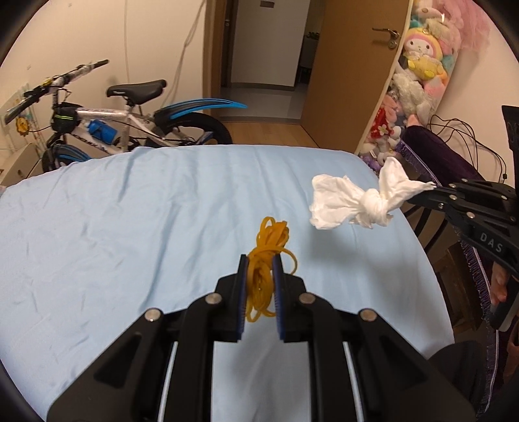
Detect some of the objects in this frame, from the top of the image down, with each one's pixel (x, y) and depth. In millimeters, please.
1. plush toy: [411, 94]; 482 mm
2. plush toy: [390, 106]; 586 mm
3. bicycle: [177, 124]; 716 mm
4. plush toy: [380, 128]; 673 mm
5. plush toy: [394, 138]; 644 mm
6. plush toy: [373, 163]; 783 mm

